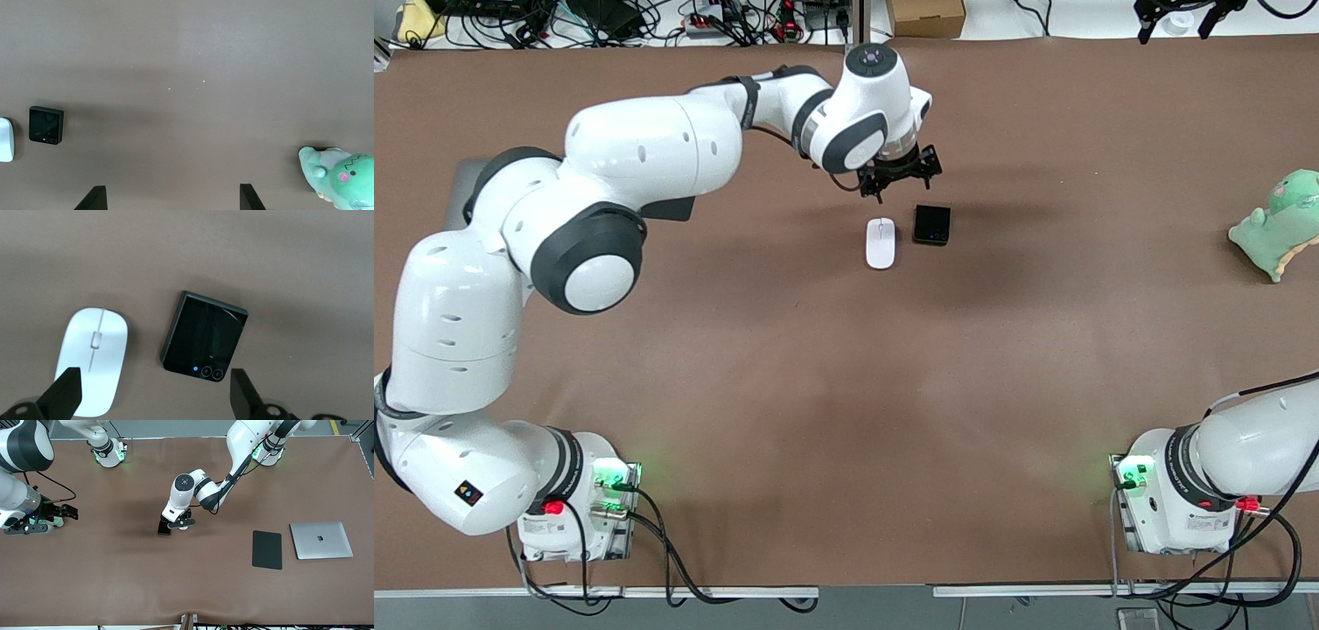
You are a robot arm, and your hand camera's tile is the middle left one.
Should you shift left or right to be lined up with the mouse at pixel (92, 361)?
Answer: My answer: left.
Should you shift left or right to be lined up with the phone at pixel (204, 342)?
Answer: My answer: right.
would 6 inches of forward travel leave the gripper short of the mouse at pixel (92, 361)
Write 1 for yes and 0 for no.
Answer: 0
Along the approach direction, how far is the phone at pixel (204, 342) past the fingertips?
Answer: The phone at pixel (204, 342) is 0.094 metres ahead.
